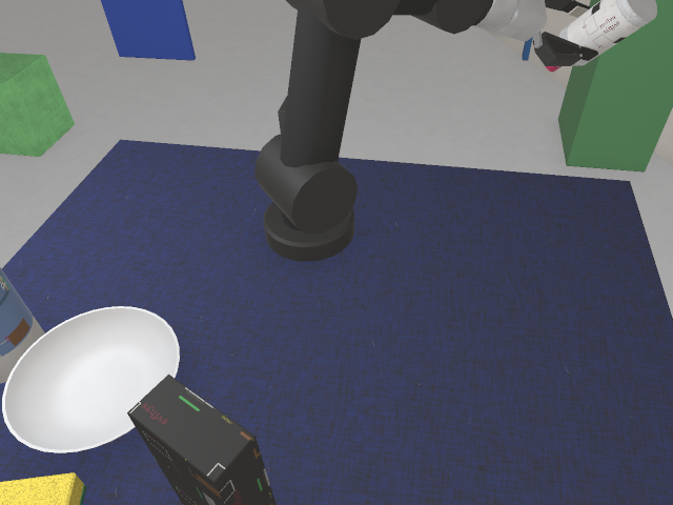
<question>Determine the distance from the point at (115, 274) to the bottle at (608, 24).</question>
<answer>80.6 cm.</answer>
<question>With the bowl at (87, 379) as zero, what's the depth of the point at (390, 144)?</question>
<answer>202.2 cm.</answer>
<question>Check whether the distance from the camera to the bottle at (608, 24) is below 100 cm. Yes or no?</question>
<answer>Yes.</answer>
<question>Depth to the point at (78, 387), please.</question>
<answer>59.5 cm.</answer>
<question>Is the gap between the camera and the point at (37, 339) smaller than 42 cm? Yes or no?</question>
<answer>No.</answer>
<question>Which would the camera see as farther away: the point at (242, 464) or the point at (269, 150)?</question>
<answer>The point at (269, 150).</answer>
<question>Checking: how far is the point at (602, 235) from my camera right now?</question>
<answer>74.5 cm.</answer>
